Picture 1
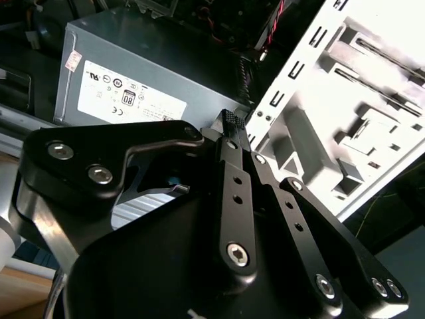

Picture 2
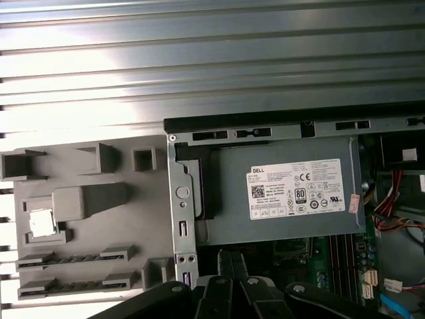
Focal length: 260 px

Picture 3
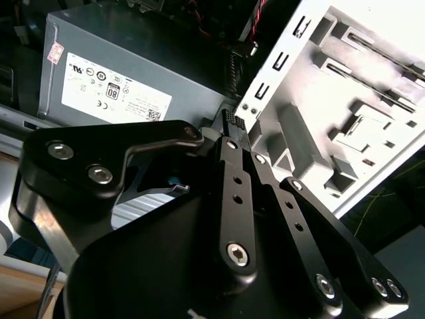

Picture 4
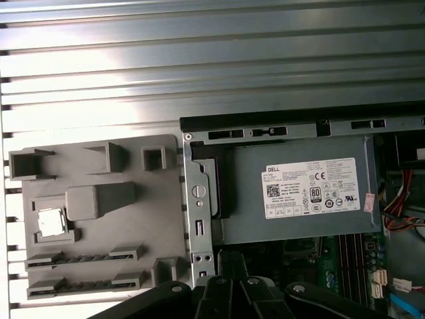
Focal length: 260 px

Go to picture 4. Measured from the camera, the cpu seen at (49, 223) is 13.6 inches away.
